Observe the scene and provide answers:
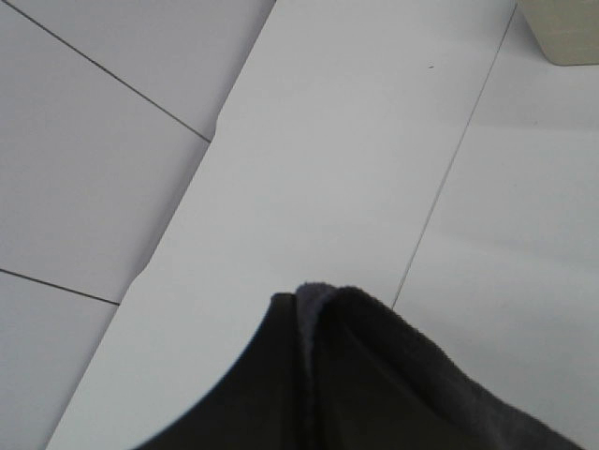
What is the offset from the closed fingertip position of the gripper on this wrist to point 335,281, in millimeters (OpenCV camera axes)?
(55, 80, 549)

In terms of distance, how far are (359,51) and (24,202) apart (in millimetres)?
656

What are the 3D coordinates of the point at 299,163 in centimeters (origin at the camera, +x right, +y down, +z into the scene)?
(0.2, -7.3, 81.8)

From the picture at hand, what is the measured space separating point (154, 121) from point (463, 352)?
73.9cm

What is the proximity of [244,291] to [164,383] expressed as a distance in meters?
0.219

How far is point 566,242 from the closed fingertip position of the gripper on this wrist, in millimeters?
482

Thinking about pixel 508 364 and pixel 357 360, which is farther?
pixel 508 364

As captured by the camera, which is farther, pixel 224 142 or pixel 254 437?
pixel 224 142

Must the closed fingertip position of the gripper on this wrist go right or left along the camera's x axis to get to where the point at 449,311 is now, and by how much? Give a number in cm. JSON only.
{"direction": "right", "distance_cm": 18.0}

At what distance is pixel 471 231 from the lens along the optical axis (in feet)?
1.891

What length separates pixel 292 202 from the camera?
31.15 inches

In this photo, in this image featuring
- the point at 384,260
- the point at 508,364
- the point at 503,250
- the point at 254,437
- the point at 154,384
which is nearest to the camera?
the point at 254,437

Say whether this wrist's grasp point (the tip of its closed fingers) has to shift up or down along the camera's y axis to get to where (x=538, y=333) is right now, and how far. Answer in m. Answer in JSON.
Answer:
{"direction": "down", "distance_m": 0.102}

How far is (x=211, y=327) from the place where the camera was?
78.7 cm

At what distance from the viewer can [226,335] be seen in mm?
759

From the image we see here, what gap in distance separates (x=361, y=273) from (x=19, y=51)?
664mm

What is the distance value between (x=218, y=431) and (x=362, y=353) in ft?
0.111

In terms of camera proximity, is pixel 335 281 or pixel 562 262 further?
pixel 335 281

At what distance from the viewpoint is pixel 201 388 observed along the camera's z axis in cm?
74.5

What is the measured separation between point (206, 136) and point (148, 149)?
0.479ft

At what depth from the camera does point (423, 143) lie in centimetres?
67.3

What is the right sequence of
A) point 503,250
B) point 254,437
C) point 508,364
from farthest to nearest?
point 503,250
point 508,364
point 254,437

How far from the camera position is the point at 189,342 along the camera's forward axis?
2.646 ft

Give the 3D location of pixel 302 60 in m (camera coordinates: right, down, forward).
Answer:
(0.010, -0.291, 0.935)

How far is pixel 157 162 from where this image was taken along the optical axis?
989 millimetres

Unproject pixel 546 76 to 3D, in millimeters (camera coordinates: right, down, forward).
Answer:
(318, -164, 597)

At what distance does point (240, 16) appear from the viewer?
1.067 meters
